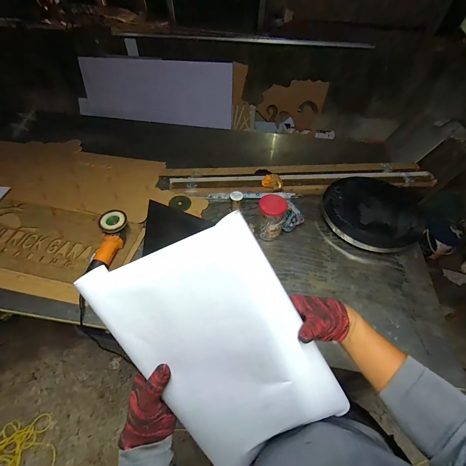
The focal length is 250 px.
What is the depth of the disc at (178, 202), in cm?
111.8
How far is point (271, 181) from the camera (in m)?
1.16
